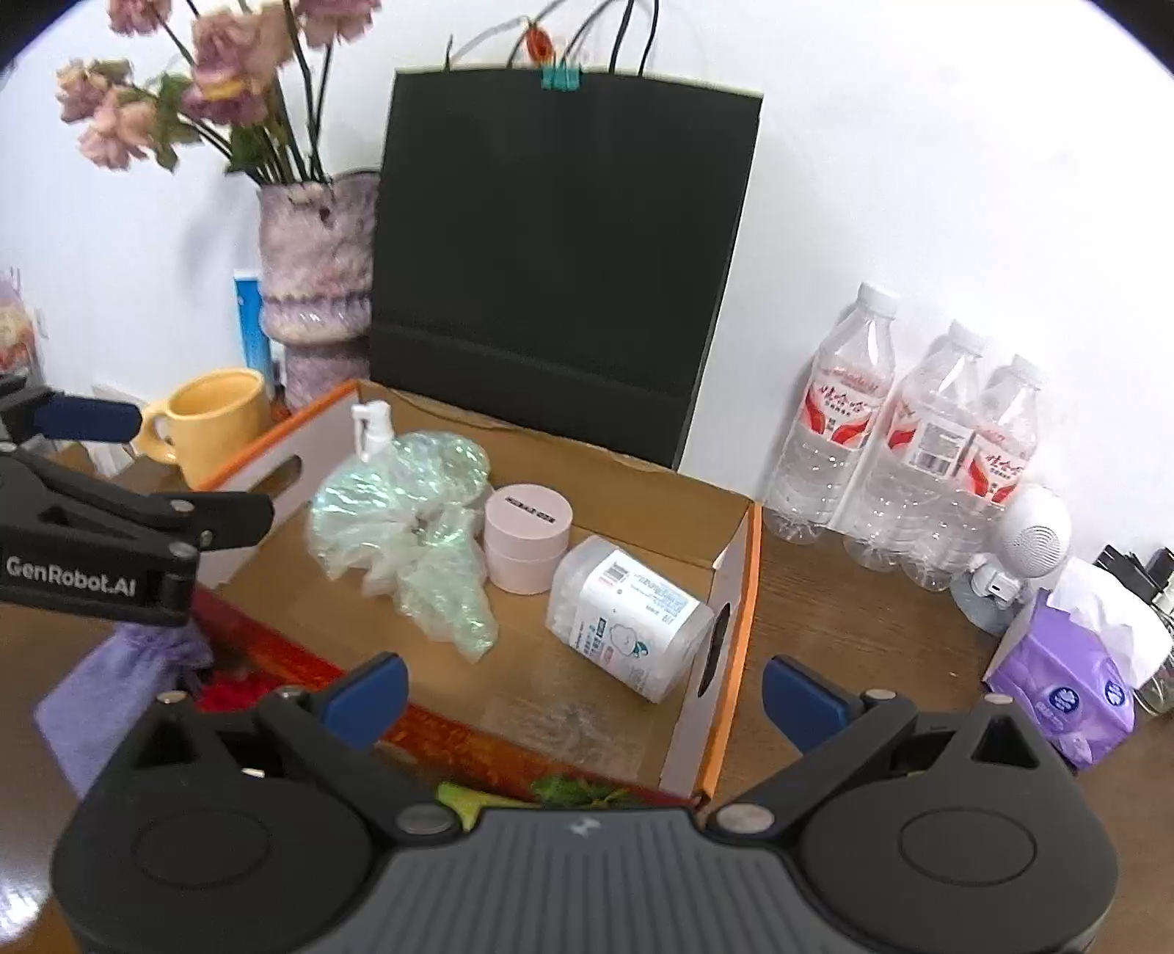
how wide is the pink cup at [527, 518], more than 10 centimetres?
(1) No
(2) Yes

1

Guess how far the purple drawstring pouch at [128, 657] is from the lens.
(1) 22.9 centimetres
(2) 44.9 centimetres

1

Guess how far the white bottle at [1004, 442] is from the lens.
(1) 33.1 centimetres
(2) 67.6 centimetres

1

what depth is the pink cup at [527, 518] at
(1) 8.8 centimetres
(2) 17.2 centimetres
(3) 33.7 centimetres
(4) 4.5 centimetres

3

